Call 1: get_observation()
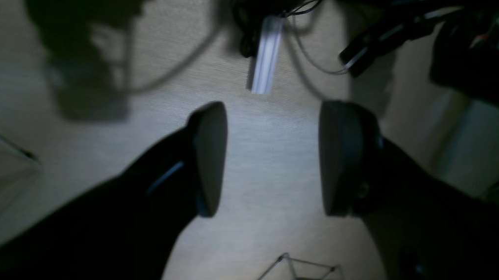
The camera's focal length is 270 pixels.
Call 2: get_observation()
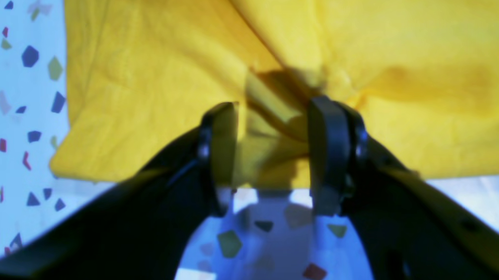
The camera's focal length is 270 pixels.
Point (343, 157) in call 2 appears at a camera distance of 0.080 metres.
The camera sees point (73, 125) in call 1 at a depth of 0.204 metres.
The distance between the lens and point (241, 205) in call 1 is 0.280 metres.
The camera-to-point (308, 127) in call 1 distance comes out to 0.244 metres.
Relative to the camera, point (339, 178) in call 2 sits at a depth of 0.083 metres.
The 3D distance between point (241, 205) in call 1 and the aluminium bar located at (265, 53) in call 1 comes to 0.157 metres.
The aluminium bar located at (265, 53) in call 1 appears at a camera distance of 0.197 metres.
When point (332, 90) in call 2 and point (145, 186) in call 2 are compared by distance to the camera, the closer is point (145, 186) in call 2.
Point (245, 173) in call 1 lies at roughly 0.259 metres from the camera.
